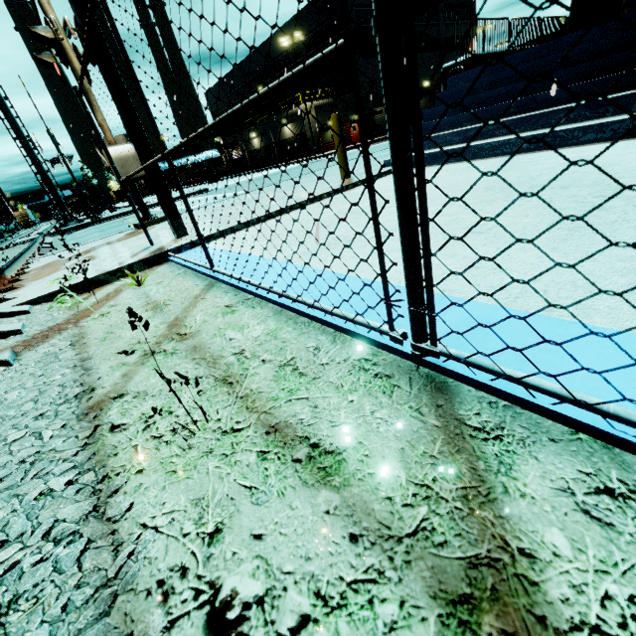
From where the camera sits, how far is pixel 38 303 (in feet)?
11.8

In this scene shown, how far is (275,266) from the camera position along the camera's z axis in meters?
2.78

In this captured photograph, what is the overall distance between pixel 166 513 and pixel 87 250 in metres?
7.02

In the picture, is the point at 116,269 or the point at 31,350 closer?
the point at 31,350

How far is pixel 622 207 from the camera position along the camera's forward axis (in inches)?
83.4

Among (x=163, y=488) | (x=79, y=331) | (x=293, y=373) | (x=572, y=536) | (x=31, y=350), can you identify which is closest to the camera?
(x=572, y=536)

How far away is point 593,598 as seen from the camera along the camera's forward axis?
23.8 inches

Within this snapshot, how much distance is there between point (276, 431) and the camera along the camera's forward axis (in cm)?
116

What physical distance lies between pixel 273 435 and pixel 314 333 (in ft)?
2.22

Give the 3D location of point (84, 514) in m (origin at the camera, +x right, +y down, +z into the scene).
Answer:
(-0.74, 0.63, 1.02)

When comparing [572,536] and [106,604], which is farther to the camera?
[106,604]

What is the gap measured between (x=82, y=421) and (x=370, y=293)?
1.59 metres

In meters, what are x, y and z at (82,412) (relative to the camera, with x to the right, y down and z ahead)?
(-1.15, 0.46, 1.56)

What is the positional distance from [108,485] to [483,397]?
1331mm

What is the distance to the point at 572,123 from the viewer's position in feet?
15.4

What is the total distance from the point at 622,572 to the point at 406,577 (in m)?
0.42

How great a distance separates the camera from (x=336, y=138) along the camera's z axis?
632 cm

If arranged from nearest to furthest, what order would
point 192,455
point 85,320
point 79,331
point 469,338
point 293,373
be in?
point 192,455 < point 469,338 < point 293,373 < point 79,331 < point 85,320

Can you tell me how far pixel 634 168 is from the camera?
2822 mm

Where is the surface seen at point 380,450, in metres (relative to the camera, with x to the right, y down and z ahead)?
(0.19, 0.41, 0.99)

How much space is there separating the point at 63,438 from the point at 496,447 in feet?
5.62

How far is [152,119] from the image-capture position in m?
2.45

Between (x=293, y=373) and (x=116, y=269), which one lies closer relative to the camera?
(x=293, y=373)
